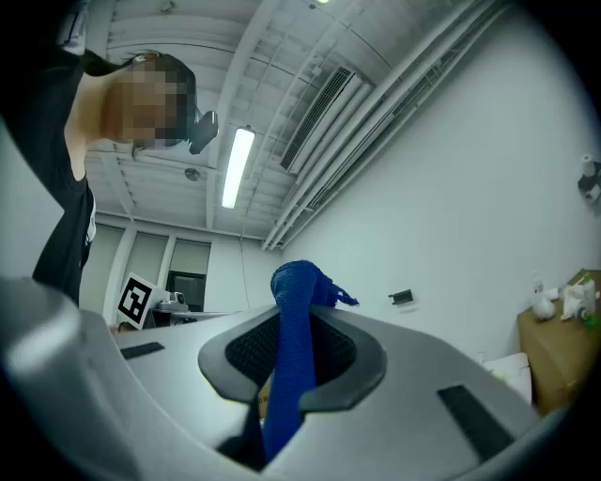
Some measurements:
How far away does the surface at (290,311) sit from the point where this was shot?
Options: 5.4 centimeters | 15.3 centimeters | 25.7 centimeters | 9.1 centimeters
9.1 centimeters
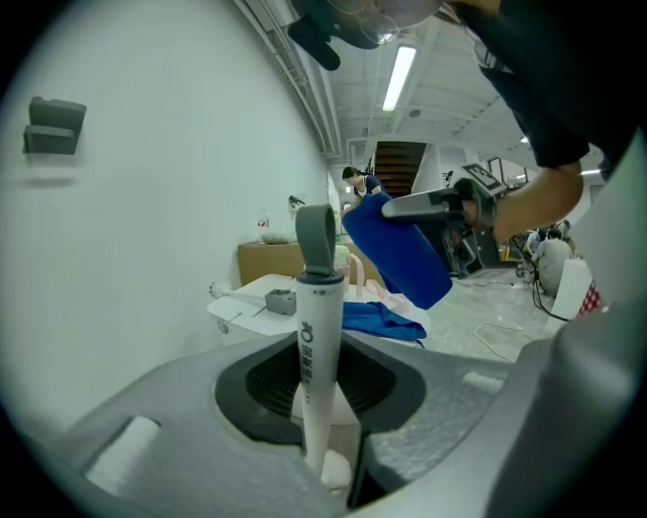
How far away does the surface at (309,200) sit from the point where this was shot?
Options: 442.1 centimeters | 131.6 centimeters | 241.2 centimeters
241.2 centimeters
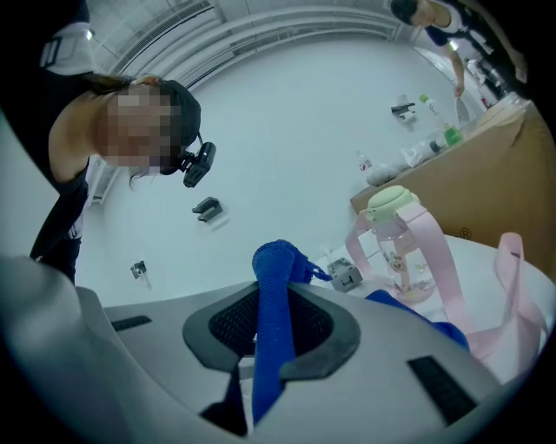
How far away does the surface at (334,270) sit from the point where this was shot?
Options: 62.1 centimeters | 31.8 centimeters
31.8 centimeters
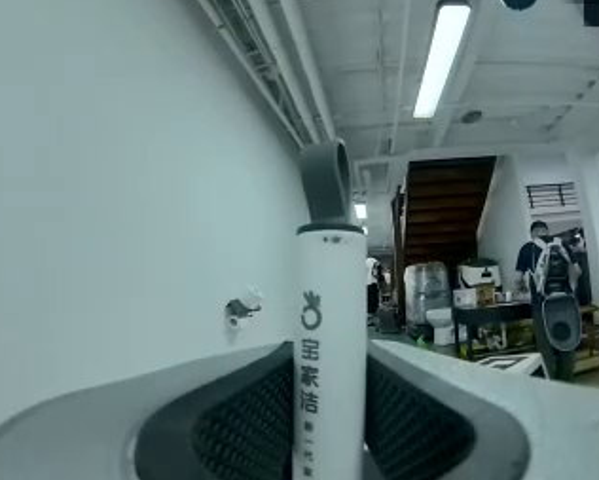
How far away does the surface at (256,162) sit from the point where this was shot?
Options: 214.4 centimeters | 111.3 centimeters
214.4 centimeters
